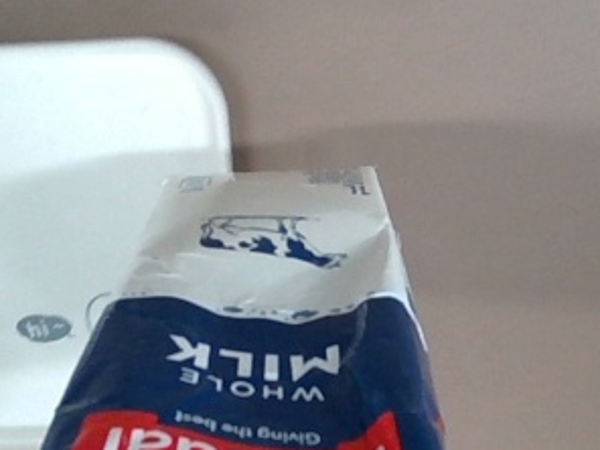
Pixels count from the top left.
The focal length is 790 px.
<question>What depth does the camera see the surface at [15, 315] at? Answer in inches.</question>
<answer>15.6 inches</answer>
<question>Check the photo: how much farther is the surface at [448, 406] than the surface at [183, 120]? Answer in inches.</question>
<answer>2.3 inches</answer>
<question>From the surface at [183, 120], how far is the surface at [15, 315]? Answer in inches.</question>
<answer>5.4 inches</answer>
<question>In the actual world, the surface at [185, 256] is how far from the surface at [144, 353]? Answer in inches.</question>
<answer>1.9 inches</answer>
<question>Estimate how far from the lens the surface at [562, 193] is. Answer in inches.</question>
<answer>14.4 inches</answer>
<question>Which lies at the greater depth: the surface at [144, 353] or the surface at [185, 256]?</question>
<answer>the surface at [185, 256]</answer>
